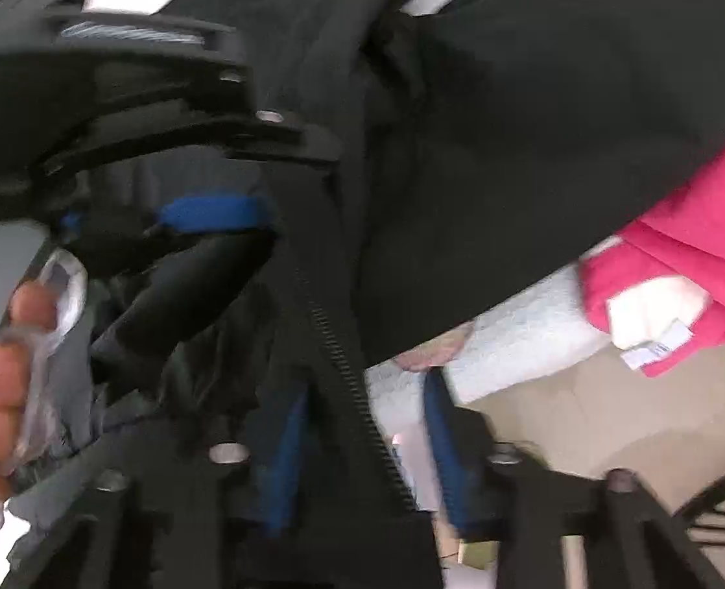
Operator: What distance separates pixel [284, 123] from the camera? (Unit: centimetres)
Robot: 12.5 centimetres
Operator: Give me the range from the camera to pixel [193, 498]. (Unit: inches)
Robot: 2.5 inches
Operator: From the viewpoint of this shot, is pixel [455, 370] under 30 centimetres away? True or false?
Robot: True
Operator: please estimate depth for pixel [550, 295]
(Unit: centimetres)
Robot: 19.8 centimetres
